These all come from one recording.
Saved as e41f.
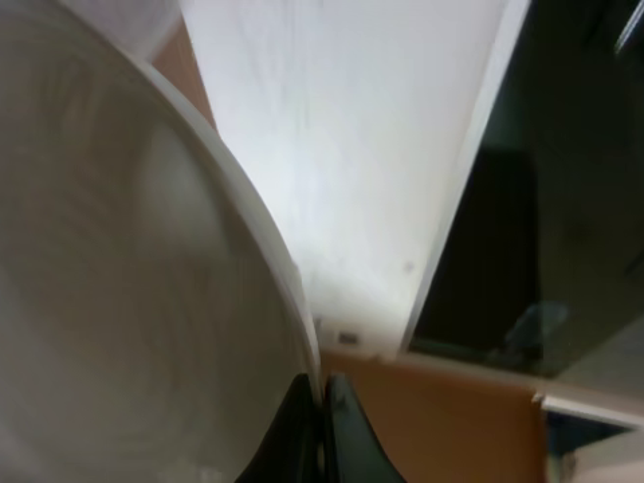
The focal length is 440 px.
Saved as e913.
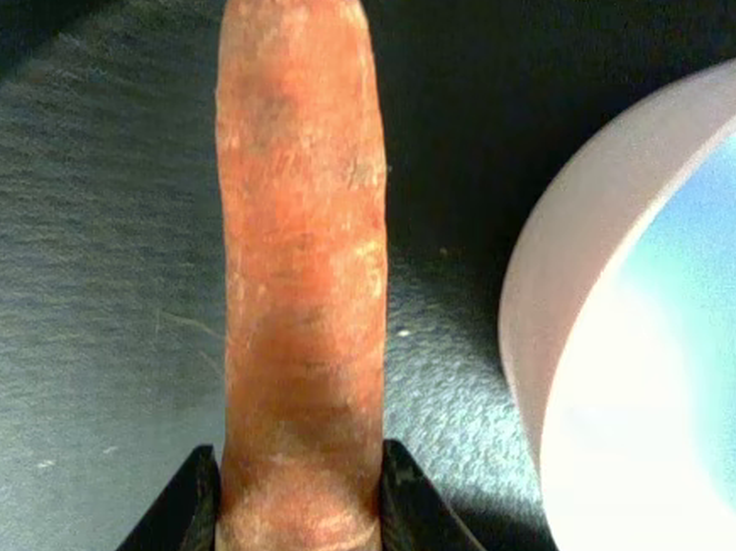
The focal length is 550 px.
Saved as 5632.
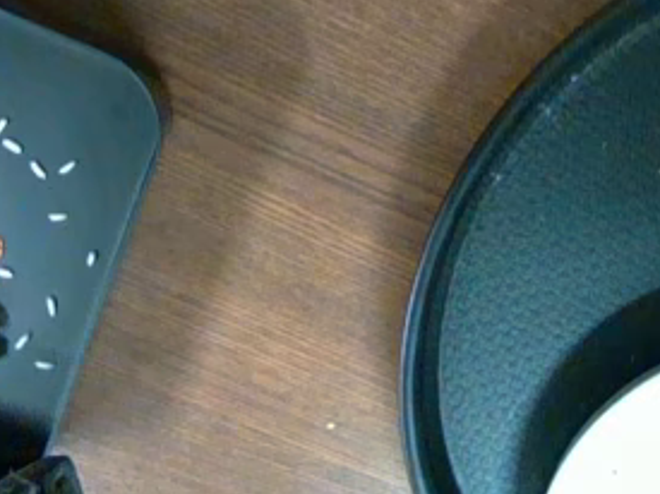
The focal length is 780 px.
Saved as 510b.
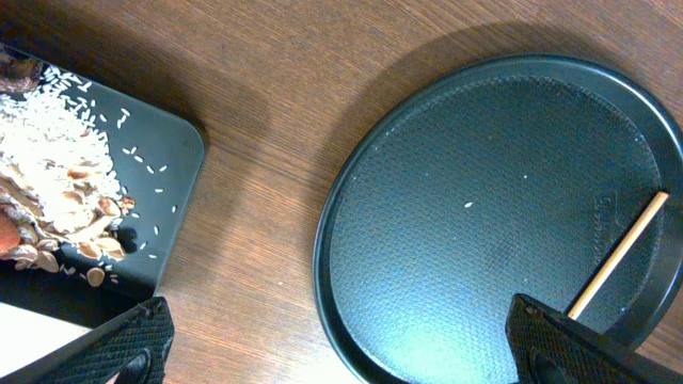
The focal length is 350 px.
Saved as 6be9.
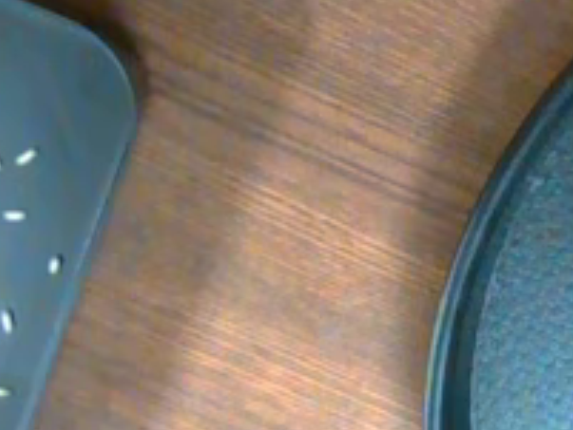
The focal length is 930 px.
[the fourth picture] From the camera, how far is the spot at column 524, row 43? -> 29.1 centimeters
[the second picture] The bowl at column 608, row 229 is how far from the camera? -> 8.6 centimeters
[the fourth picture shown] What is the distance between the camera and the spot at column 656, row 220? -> 34.1 centimeters
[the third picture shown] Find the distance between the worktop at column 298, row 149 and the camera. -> 30.1 centimeters
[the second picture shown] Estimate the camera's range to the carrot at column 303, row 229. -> 7.7 centimeters
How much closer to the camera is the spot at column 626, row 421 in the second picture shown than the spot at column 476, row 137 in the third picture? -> 14.4 centimeters
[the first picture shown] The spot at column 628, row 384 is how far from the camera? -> 109.0 centimeters
